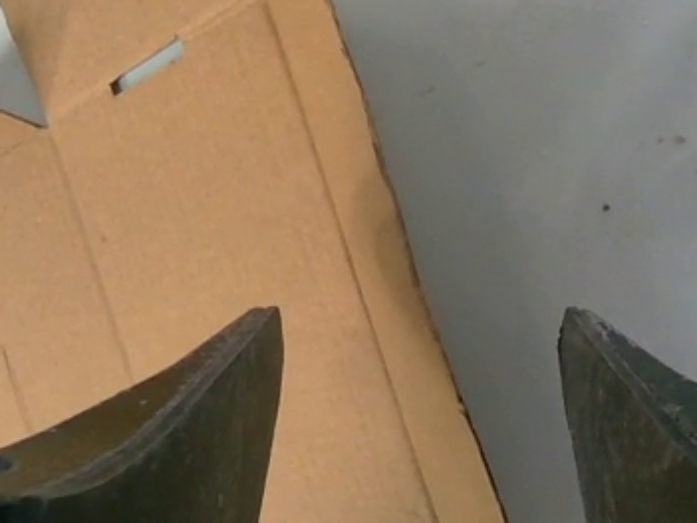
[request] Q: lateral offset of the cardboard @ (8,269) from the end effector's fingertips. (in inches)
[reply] 5in left
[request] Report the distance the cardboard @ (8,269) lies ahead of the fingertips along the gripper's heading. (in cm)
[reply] approx. 7cm
